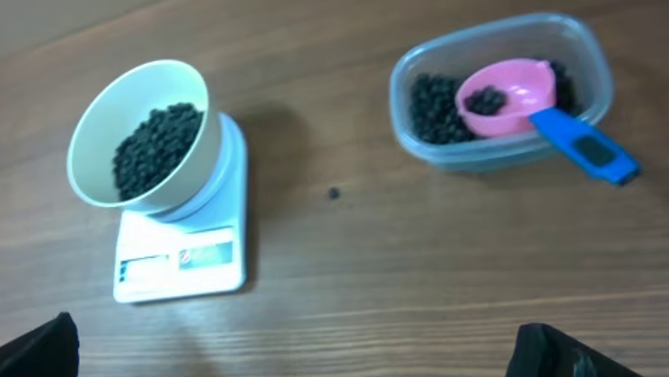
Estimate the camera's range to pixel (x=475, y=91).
Approximately 41.4 cm
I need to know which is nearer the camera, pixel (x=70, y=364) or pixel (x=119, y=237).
Pixel (x=70, y=364)
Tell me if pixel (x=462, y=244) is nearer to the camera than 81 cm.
Yep
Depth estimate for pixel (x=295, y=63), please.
Approximately 55.0 cm
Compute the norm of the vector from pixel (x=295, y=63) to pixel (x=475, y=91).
Approximately 22.8 cm
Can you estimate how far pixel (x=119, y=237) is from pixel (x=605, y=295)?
Approximately 46.3 cm
